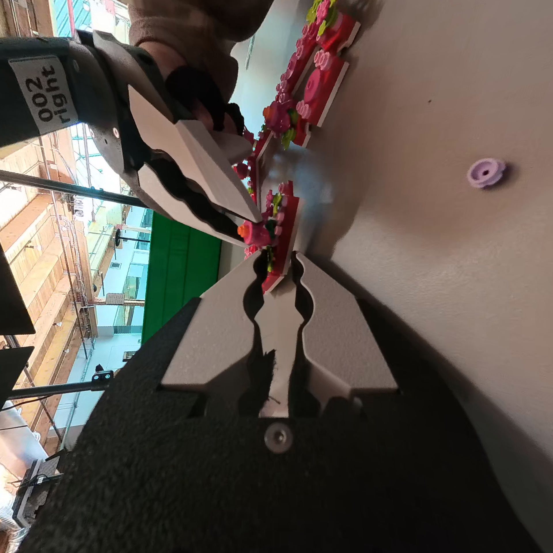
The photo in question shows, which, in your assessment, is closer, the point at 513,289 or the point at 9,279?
the point at 513,289

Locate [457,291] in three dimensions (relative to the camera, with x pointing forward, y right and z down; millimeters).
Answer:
(71, 55, 5)

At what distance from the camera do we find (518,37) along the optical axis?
0.207ft

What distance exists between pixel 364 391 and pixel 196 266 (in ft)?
1.129

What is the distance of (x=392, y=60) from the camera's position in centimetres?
10.1

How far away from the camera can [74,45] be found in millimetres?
135

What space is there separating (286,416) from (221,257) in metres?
0.273

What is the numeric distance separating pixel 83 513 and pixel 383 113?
15.2 centimetres

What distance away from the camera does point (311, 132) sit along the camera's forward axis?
15.8 cm

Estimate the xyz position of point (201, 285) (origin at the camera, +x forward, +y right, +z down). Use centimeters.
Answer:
(37.7, -12.1, 1.5)

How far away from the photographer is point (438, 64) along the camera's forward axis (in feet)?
0.270

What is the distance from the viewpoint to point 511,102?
6.3 centimetres

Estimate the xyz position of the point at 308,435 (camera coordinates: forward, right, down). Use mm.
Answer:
(50, 7, 34)

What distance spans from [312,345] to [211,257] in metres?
0.331

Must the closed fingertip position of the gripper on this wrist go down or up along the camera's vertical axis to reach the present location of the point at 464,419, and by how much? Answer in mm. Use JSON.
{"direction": "down", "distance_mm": 50}

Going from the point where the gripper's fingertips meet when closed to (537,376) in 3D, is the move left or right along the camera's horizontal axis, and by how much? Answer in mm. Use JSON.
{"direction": "right", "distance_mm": 61}

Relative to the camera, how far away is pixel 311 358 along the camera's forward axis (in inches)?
2.79

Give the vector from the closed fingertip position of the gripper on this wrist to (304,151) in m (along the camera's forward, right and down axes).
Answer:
(0.012, 0.020, -0.073)

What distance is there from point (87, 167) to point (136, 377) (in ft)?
22.239

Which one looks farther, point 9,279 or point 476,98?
point 9,279

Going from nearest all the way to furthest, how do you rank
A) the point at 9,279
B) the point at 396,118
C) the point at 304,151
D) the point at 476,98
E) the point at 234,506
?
the point at 234,506 → the point at 476,98 → the point at 396,118 → the point at 304,151 → the point at 9,279

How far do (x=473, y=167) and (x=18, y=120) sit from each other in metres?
0.233

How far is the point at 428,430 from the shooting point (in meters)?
0.055

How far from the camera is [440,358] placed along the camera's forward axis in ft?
0.242

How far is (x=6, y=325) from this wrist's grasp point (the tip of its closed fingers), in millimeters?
642

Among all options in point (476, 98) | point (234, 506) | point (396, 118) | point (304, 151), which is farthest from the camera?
point (304, 151)
